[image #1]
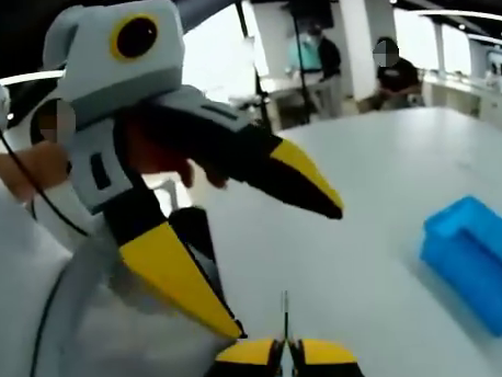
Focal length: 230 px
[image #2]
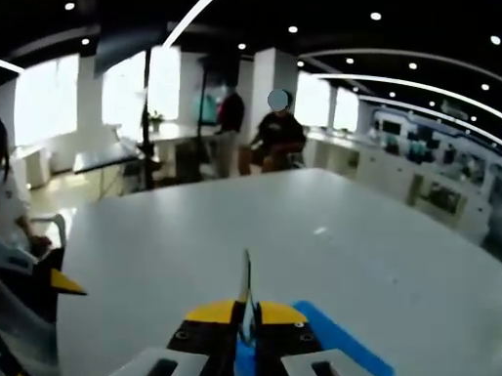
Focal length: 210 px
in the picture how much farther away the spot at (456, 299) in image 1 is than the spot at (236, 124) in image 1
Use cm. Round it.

3 centimeters

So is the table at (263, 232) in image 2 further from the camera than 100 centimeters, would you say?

Nope

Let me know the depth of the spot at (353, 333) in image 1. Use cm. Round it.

18 centimeters

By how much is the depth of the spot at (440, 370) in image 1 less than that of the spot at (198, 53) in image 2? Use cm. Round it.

340 centimeters

